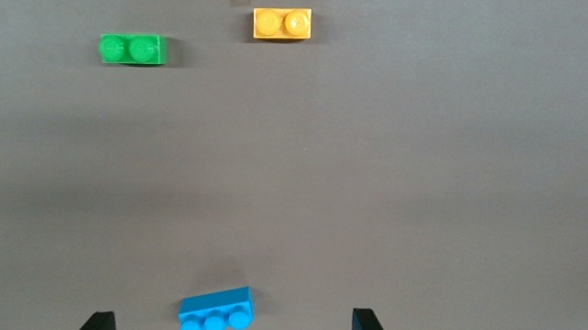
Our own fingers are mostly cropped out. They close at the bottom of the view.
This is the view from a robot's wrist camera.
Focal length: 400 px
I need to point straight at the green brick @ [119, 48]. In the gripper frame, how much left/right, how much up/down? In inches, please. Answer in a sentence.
It's 5.6 inches left and 6.4 inches up in the gripper's frame.
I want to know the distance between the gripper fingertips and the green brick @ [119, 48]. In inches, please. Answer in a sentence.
The Euclidean distance from the gripper fingertips to the green brick @ [119, 48] is 13.8 inches.
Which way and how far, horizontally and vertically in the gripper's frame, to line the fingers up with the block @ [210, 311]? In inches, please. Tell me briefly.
The gripper should go 2.2 inches left and 6.3 inches down.
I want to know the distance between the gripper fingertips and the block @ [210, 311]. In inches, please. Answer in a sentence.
The Euclidean distance from the gripper fingertips to the block @ [210, 311] is 15.2 inches.
